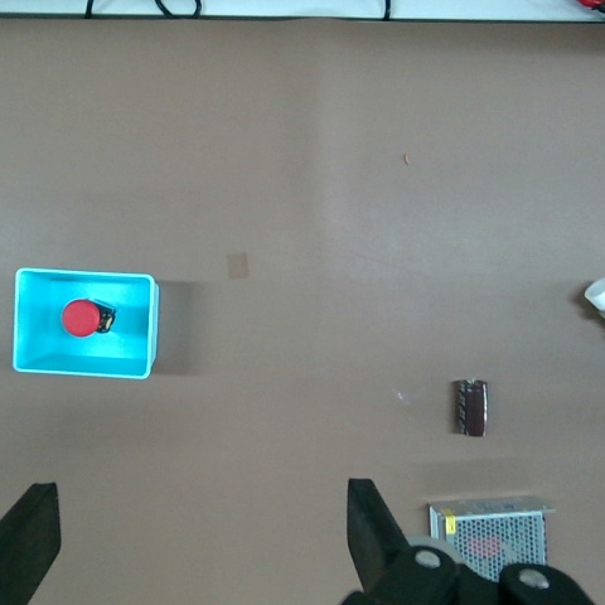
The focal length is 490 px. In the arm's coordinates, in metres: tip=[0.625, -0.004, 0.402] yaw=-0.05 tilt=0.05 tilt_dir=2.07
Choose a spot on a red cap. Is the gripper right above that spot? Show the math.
Red cap: pixel (80, 314)
Spot straight below the gripper: (237, 343)
Error right in the picture ≈ -0.157 m
Error up in the picture ≈ 0.042 m
Picture right, in the arm's axes = (cos(yaw), sin(yaw)) = (cos(-0.05), sin(-0.05)) = (0.999, -0.050)
Picture up, in the arm's axes = (-sin(yaw), cos(yaw)) = (0.050, 0.999)
Move = error right × picture right + error up × picture up = -0.157 × (0.999, -0.050) + 0.042 × (0.050, 0.999) = (-0.155, 0.050) m
Target = tip + move = (0.625, -0.004) + (-0.155, 0.050) = (0.470, 0.046) m
Distance to move = √((-0.155)² + 0.050²) = 0.163 m
Lined up (within 0.02 m)? 0.163 ≥ 0.02, so no
